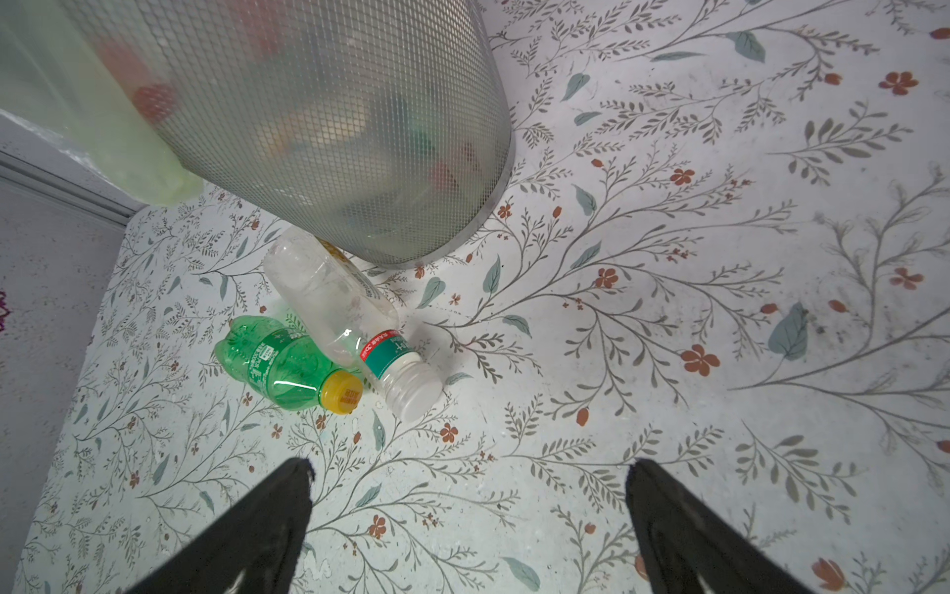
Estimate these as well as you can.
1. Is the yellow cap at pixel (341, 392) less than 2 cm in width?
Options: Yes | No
No
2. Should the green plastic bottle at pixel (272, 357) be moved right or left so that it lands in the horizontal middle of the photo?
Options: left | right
right
